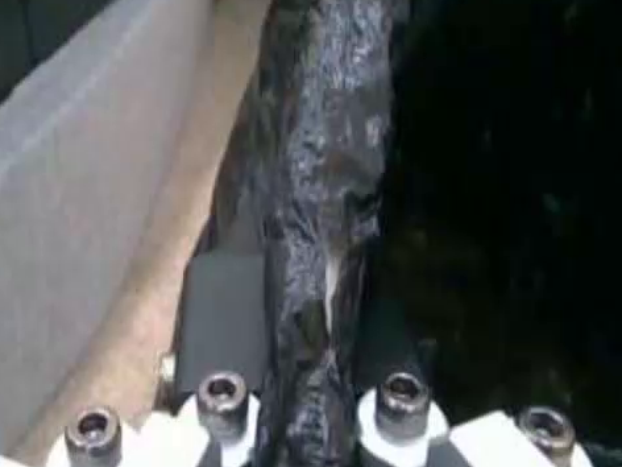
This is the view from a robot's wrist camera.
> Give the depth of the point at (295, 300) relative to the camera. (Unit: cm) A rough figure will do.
10
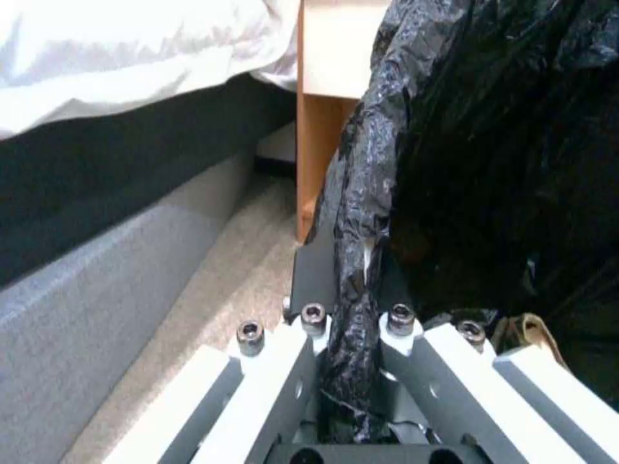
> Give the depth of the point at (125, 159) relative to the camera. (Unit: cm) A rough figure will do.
41
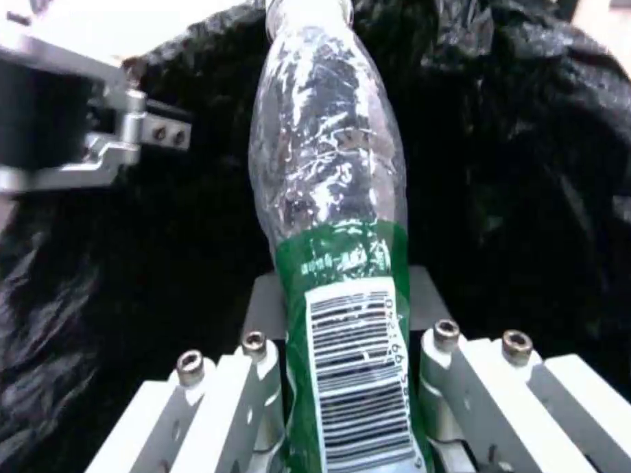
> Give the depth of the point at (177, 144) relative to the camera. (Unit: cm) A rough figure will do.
19
